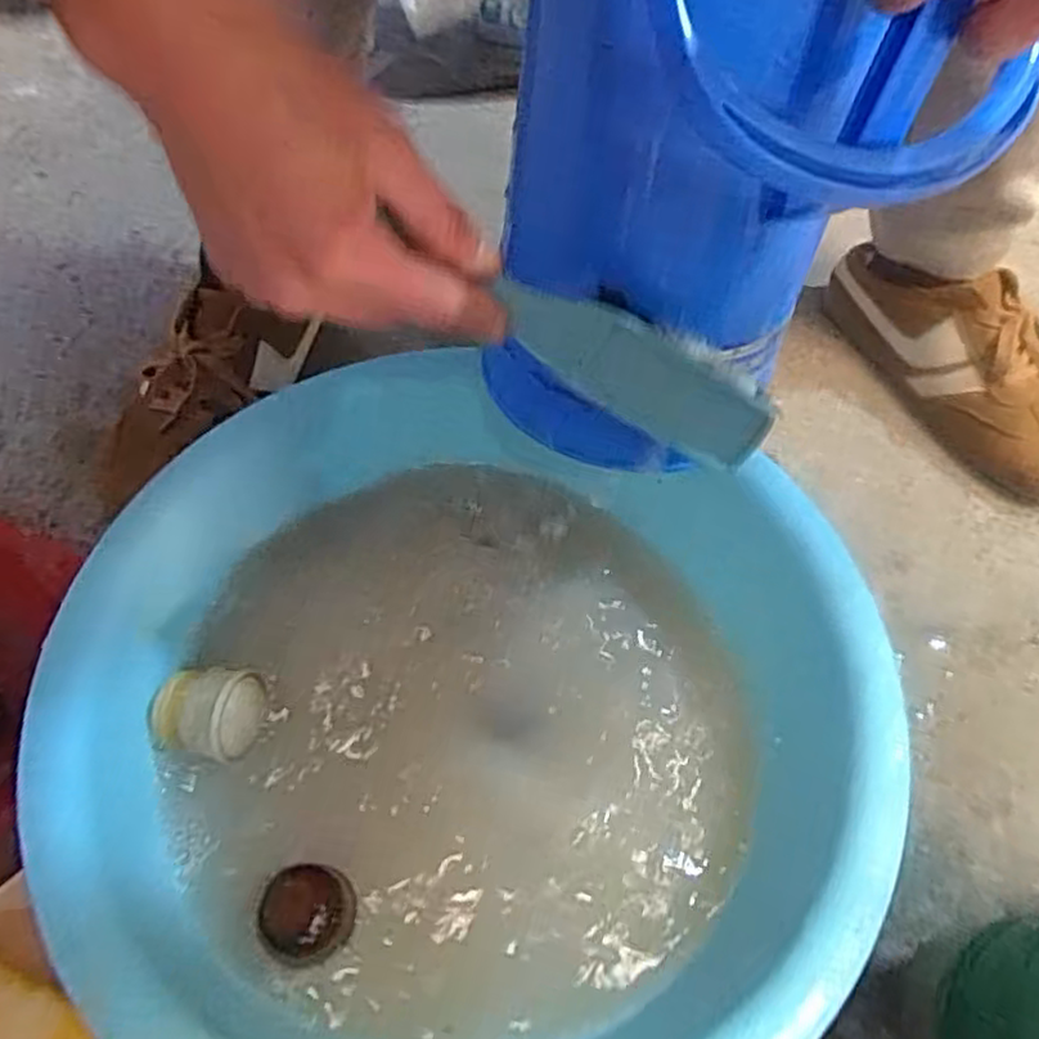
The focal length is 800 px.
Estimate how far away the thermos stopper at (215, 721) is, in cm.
37.6
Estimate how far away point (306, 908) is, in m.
0.333
